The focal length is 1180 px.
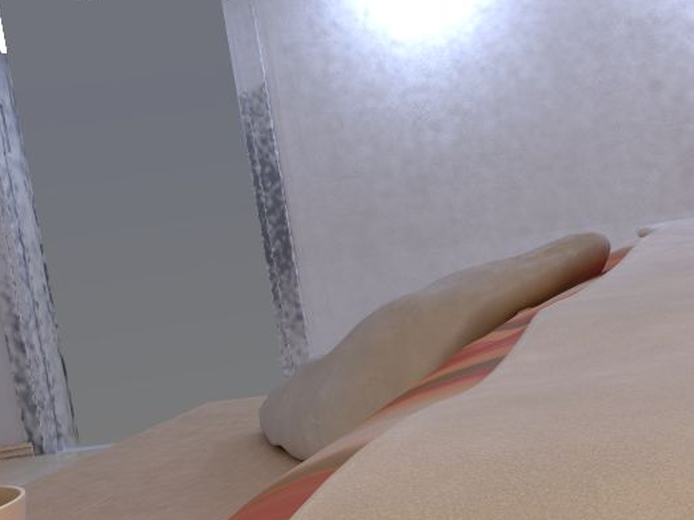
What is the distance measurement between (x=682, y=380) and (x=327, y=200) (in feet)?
10.1

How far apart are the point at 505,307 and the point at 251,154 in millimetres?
2289

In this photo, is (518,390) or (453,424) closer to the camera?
(453,424)

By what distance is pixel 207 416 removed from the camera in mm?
2030

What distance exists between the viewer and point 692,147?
318 cm

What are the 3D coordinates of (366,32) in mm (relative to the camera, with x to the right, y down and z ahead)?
(61, -653, 3454)

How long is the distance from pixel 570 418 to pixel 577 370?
148mm

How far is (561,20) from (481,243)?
0.66m

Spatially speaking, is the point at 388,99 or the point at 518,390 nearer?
the point at 518,390

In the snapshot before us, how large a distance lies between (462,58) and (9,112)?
1527 millimetres

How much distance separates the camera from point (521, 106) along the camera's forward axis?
332 cm

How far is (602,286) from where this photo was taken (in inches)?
39.3

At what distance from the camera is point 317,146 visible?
353 centimetres

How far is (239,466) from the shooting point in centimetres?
154

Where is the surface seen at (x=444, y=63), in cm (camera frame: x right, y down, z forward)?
(28, -56, 339)

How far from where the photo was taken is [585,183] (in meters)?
3.28

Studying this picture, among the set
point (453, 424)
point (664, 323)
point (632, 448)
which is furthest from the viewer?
point (664, 323)

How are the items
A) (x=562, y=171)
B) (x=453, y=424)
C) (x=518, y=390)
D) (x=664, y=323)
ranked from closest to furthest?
(x=453, y=424)
(x=518, y=390)
(x=664, y=323)
(x=562, y=171)

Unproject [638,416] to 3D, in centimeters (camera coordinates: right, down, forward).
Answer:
(11, 6, 42)

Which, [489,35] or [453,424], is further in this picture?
[489,35]

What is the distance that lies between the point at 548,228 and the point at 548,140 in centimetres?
25

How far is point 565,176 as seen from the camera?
330cm

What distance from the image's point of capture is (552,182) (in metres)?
3.31
